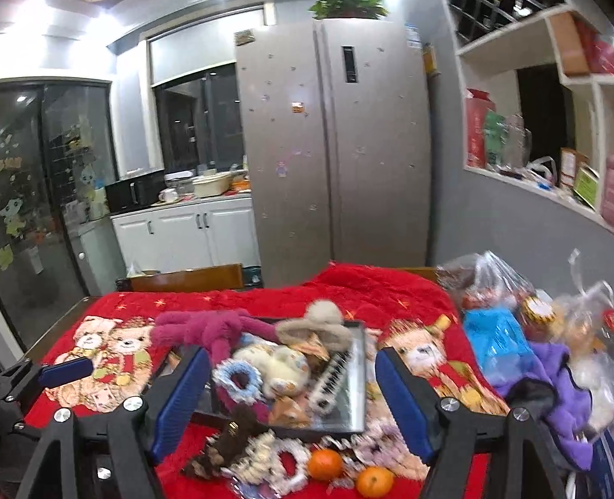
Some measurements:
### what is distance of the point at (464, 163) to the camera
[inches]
Roughly 37.1 in from the viewpoint.

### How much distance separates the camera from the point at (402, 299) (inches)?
Around 20.9 in.

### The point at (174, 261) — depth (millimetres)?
Roughly 1912 mm.

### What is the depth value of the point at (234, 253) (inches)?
Roughly 73.5 in from the viewpoint.

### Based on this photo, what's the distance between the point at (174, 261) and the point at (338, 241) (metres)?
About 1.312 m.

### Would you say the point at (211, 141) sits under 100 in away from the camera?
yes

